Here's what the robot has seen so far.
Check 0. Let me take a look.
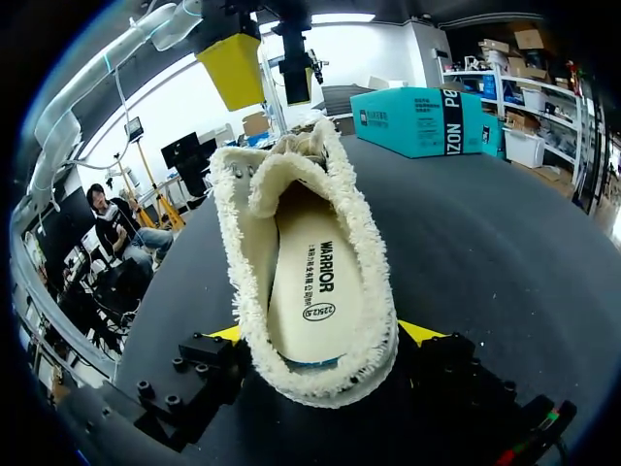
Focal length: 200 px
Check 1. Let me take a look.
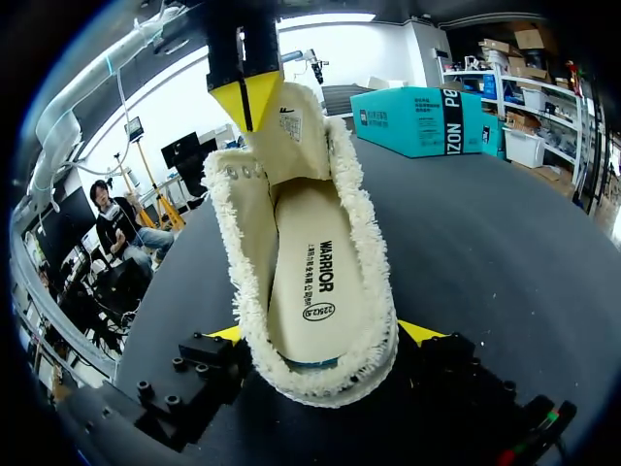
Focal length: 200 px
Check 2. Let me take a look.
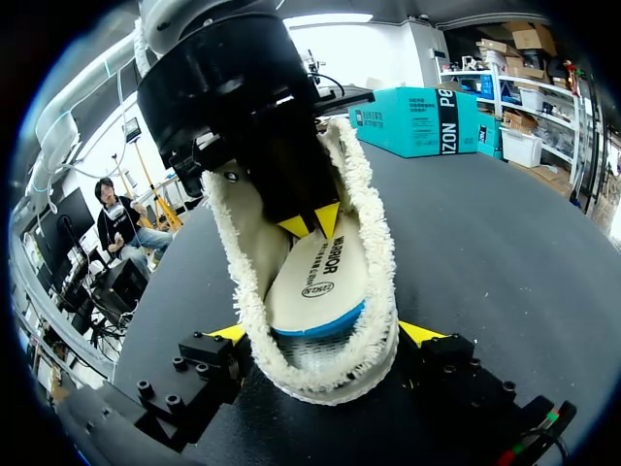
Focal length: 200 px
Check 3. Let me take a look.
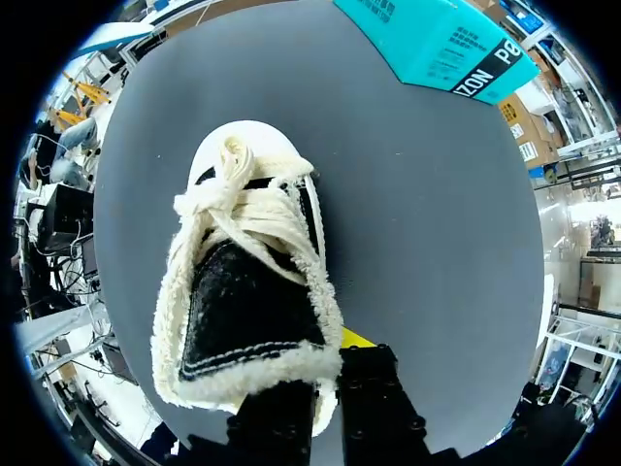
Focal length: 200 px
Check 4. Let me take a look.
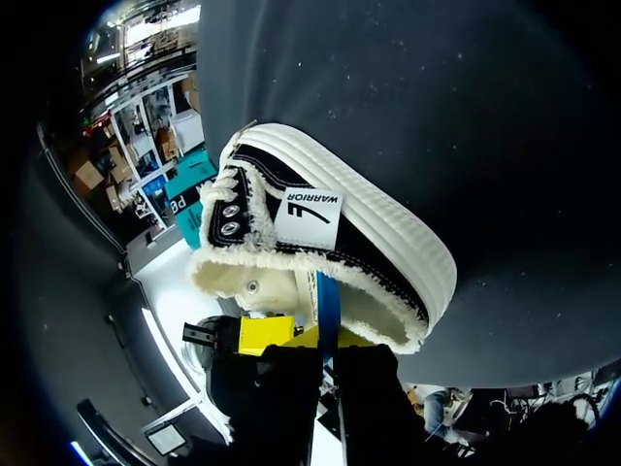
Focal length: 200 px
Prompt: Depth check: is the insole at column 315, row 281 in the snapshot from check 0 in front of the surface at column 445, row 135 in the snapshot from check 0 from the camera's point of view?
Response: yes

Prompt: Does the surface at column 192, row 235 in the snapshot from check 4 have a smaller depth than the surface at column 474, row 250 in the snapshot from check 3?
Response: no

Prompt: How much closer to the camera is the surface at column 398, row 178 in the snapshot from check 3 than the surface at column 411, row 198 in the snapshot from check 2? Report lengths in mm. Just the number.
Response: 45

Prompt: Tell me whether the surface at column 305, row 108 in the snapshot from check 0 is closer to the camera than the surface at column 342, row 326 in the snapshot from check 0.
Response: no

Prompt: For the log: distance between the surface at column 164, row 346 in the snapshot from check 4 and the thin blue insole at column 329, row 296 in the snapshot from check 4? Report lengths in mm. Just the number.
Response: 3258

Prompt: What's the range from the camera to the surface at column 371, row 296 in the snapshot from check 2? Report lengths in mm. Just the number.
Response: 75

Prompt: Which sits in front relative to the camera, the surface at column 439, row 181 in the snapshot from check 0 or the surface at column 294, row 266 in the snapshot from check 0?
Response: surface at column 294, row 266 in the snapshot from check 0

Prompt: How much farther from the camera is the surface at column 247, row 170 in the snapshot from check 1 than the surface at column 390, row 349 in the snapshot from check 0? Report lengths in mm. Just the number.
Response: 61

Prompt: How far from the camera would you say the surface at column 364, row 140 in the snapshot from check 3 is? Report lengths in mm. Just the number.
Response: 178

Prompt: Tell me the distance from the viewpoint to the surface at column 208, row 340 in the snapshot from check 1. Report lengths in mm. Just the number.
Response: 71

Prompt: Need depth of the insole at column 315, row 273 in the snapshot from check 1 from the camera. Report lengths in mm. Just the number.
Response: 109

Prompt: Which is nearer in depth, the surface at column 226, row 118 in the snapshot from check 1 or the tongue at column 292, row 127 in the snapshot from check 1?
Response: tongue at column 292, row 127 in the snapshot from check 1

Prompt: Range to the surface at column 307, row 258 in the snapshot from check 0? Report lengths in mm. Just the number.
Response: 123

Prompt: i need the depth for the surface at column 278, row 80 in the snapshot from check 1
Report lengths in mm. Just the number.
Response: 83

